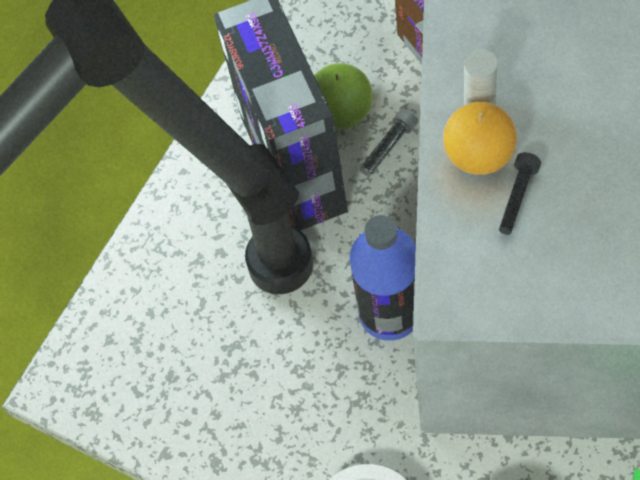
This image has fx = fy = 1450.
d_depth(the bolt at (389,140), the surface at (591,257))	0.33 m
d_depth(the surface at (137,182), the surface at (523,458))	1.26 m
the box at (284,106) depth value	1.40 m
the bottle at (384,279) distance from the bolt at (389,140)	0.25 m
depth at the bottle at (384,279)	1.37 m
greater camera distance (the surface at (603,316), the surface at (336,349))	the surface at (336,349)
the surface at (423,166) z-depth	1.31 m
